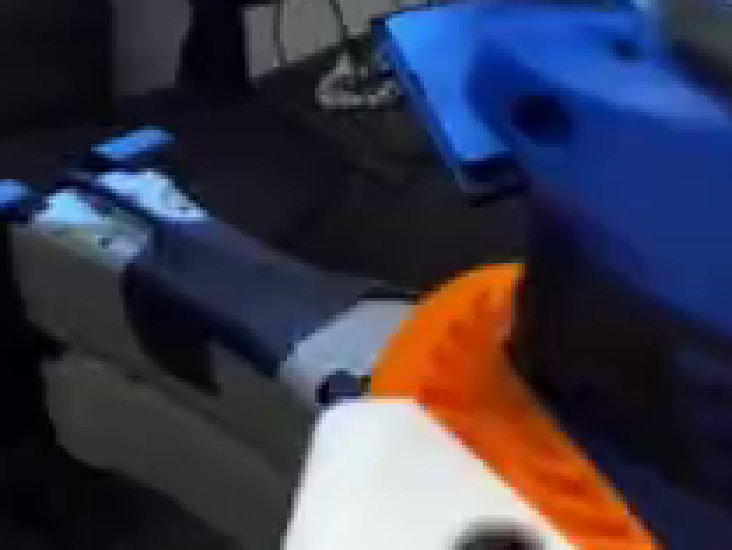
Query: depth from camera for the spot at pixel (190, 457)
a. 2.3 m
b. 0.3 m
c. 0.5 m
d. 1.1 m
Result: c.
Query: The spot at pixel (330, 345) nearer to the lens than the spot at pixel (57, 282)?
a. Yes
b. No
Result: a.
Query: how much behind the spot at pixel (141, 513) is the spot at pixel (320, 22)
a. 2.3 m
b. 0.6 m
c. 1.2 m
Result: c.
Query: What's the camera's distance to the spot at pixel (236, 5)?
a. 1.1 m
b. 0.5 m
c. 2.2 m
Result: c.
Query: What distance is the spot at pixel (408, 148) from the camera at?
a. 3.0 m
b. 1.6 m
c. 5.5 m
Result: a.
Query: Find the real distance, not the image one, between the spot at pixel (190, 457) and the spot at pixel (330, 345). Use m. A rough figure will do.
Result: 0.1 m
